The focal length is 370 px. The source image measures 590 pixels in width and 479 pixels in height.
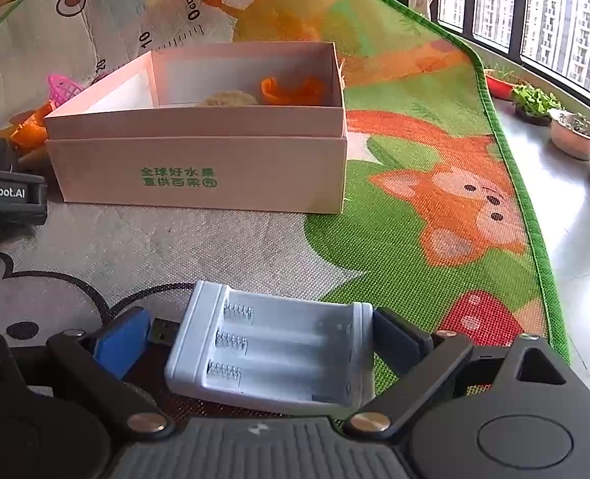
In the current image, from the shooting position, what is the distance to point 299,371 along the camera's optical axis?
4.99 inches

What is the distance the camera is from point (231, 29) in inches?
20.11

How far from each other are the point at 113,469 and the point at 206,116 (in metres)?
0.187

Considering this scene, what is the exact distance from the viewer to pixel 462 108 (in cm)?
37.6

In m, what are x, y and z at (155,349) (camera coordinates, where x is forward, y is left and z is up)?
(0.147, 0.058, -0.047)

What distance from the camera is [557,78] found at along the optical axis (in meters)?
1.811

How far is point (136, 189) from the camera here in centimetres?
23.0

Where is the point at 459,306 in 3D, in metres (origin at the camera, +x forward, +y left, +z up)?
(0.176, -0.083, -0.034)

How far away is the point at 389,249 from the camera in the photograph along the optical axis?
21.0cm

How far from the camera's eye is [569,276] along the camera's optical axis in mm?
940

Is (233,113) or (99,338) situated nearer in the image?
(99,338)

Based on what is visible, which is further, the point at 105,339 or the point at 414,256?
the point at 414,256

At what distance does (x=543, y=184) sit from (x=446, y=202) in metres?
1.445

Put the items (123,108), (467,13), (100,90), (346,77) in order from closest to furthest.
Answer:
(100,90), (123,108), (346,77), (467,13)

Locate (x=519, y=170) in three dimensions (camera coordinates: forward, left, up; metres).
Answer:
(0.277, -0.191, 0.055)

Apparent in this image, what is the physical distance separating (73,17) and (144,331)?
71.0 centimetres

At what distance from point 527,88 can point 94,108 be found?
2.370 metres

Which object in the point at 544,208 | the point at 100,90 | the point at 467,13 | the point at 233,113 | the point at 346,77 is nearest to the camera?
the point at 233,113

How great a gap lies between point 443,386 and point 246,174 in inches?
6.72

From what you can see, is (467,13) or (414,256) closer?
(414,256)

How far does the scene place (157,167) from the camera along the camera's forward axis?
0.218 metres

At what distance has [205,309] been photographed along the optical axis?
13.2 cm

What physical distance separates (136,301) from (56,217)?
0.376 ft
